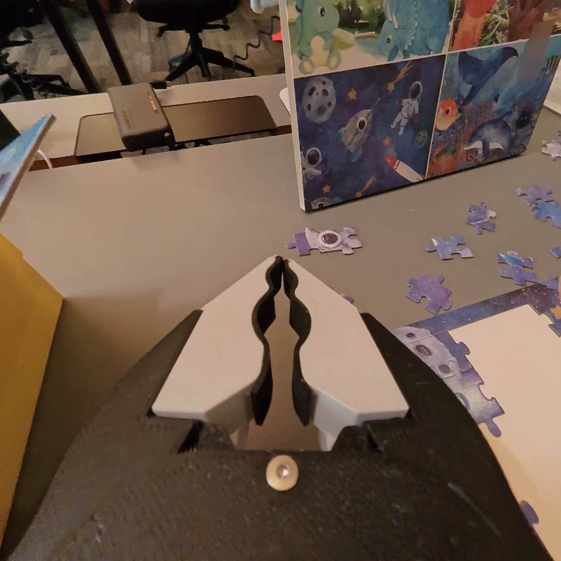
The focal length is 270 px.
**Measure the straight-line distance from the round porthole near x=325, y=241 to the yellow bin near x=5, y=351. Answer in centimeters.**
24.3

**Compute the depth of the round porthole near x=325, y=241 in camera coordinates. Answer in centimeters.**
26.1

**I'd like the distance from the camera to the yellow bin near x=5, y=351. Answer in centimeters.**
16.2

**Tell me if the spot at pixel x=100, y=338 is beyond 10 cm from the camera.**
Yes.

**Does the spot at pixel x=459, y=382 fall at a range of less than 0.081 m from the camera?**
No.

